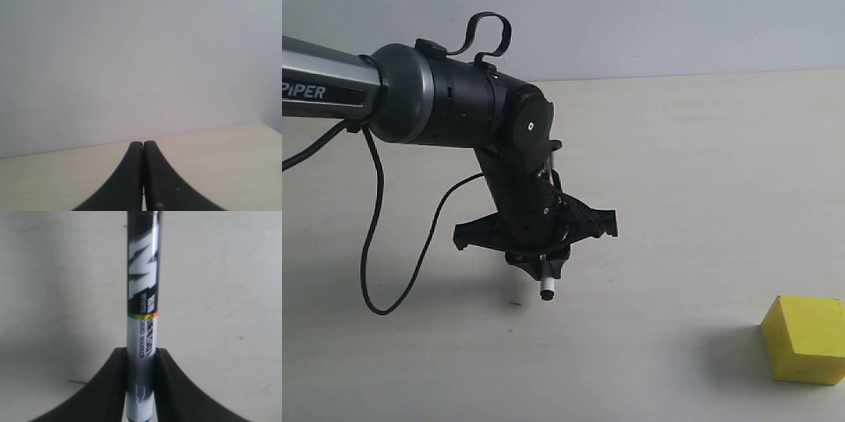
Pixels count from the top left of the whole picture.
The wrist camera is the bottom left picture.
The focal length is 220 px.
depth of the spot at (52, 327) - 13 cm
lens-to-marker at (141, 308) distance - 9 cm
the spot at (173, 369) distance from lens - 9 cm
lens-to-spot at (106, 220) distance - 12 cm
